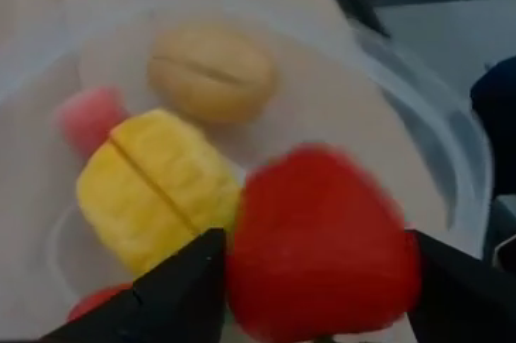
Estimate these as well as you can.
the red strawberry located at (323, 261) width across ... 1.3 inches
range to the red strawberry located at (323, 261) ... 3.1 inches
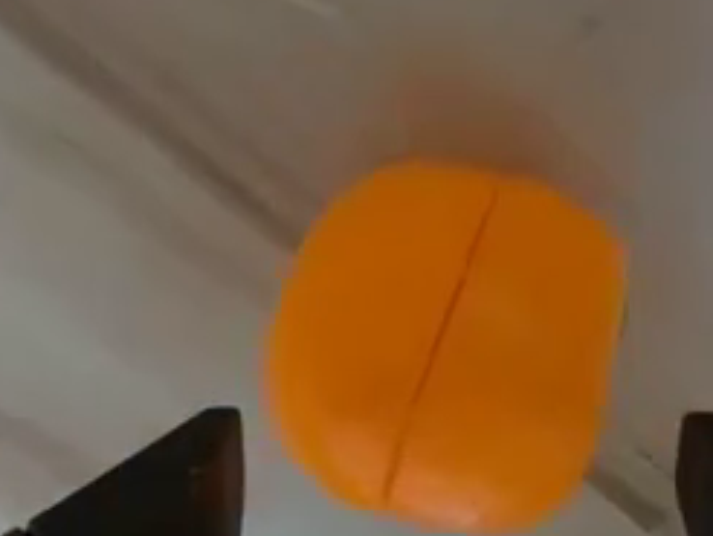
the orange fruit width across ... 1.8 inches
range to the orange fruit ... 4.7 inches
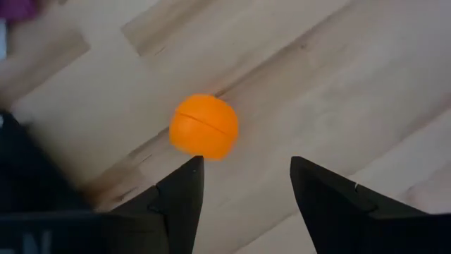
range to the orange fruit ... 6.4 inches
